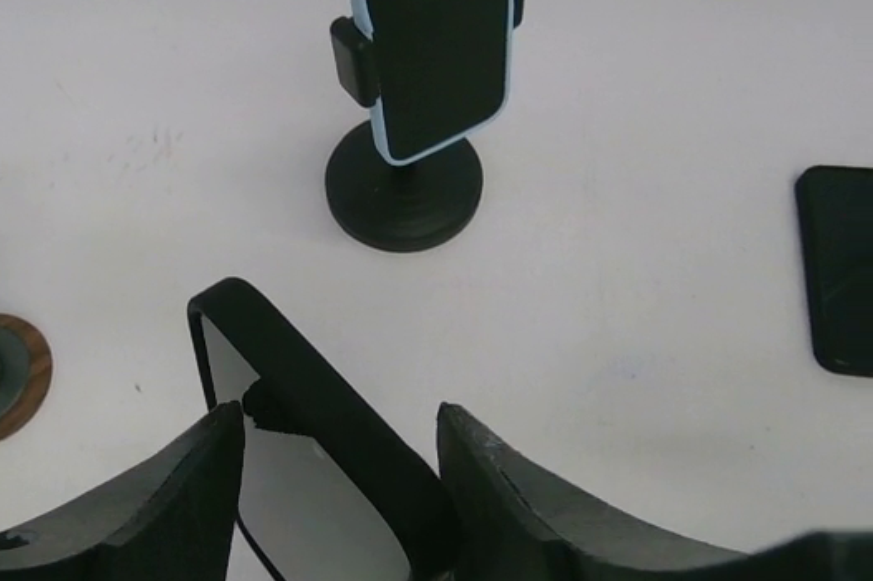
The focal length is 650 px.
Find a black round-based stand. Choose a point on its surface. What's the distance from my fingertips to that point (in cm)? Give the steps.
Where the fingertips would meet: at (339, 417), depth ≈ 14.9 cm
Black round-based stand: at (400, 209), depth ≈ 44.4 cm
Ahead = object depth - fingertip depth = 44.4 - 14.9 = 29.5 cm
Right of the fingertips ≈ 3.8 cm
Down from the fingertips ≈ -10.8 cm
Straight-line distance = √(ahead² + right² + down²) = √(29.5² + 3.8² + (-10.8)²) = 31.6 cm
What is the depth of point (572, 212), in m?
0.45
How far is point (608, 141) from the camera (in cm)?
47.2
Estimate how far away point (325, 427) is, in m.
0.14
